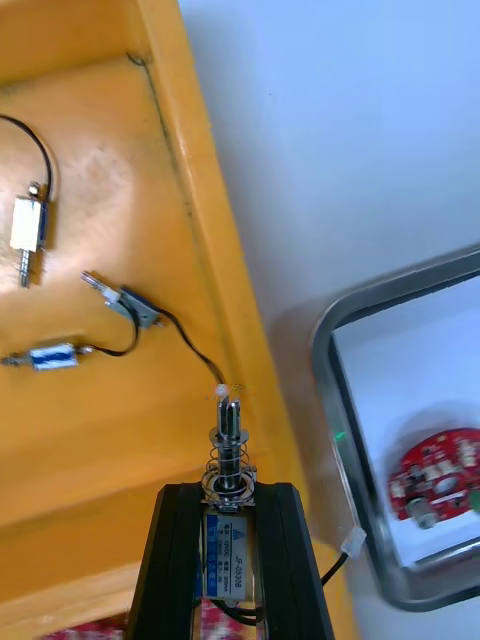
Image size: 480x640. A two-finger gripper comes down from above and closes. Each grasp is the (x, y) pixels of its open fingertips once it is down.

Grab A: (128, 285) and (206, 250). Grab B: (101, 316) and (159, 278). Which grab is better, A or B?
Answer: B

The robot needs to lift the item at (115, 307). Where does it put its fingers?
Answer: [[100, 315], [155, 277]]

